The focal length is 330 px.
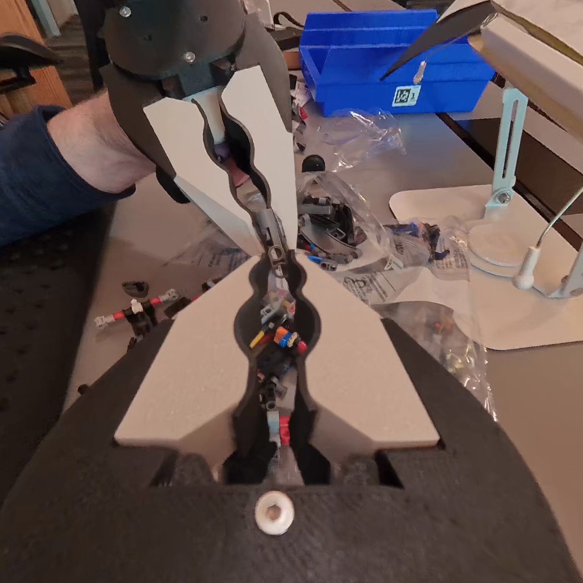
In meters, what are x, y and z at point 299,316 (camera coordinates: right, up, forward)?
(0.002, -0.008, 0.108)

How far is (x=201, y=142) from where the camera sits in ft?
0.52

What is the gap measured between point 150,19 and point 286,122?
0.291 ft

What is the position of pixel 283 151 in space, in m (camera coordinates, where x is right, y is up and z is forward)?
(-0.004, 0.071, 0.162)

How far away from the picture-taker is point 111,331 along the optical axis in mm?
283

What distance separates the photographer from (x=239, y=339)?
8.7 centimetres

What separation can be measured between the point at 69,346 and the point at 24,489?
0.802 ft

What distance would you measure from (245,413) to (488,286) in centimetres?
32.5

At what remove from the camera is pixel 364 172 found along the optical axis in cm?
45.2

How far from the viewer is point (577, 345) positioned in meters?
0.29

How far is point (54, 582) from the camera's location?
4.2cm

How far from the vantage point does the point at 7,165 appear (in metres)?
0.26

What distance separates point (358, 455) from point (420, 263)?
248mm

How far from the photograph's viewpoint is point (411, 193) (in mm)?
420

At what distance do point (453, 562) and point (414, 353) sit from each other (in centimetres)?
4.5

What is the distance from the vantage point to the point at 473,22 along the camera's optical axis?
0.32 meters

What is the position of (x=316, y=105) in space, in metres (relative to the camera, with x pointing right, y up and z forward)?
(0.044, 0.333, 0.579)
